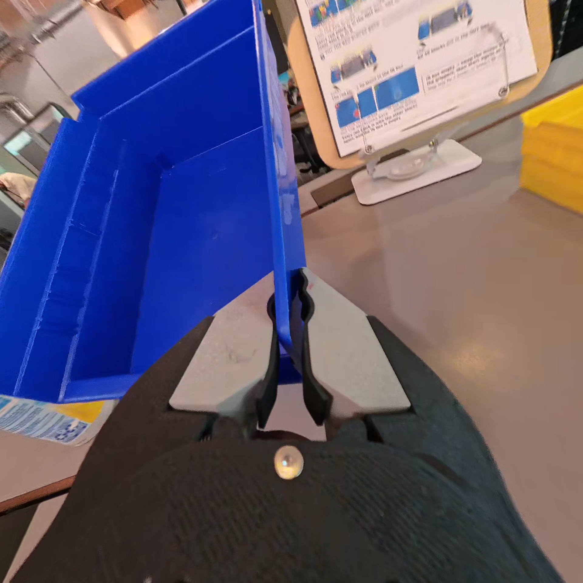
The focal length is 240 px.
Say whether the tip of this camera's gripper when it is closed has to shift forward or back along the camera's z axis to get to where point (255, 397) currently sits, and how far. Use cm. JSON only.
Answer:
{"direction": "back", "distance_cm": 8.3}

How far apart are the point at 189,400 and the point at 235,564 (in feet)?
0.117

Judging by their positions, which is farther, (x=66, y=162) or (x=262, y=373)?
(x=66, y=162)

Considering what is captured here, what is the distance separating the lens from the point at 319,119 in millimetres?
409

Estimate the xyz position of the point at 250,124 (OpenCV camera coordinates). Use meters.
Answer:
(-0.046, -0.188, 0.277)

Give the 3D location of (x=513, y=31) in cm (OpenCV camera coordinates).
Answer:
(30.8, -36.0, 33.8)

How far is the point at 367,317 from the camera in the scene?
95 mm

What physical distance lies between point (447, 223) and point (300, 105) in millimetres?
2015

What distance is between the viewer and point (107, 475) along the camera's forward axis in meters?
0.051

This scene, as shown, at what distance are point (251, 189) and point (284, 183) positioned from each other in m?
0.126

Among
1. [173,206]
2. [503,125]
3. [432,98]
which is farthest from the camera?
[503,125]

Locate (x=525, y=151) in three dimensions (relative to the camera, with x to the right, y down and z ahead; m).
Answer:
(0.324, -0.193, 0.338)

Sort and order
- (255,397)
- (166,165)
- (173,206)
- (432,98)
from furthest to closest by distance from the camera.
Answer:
(432,98), (166,165), (173,206), (255,397)

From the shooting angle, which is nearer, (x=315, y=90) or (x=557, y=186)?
(x=557, y=186)

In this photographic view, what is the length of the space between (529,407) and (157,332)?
0.338 m

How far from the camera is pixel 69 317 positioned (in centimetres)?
20.1

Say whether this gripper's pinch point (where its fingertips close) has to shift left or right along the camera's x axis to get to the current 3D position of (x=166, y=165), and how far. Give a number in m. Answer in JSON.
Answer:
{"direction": "left", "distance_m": 0.158}

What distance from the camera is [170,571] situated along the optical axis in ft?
0.123

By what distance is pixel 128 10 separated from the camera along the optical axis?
15.832 feet

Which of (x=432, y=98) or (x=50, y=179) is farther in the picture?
(x=432, y=98)

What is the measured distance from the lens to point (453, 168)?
0.471 m

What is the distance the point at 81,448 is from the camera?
14.89 inches

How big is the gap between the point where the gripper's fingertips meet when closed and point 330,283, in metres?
0.257

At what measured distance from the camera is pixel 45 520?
0.321 metres

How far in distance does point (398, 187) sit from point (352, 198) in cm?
9.7

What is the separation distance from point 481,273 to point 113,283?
0.418 metres

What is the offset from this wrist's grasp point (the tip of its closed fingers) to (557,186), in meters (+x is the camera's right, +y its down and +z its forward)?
(0.346, -0.122, 0.165)
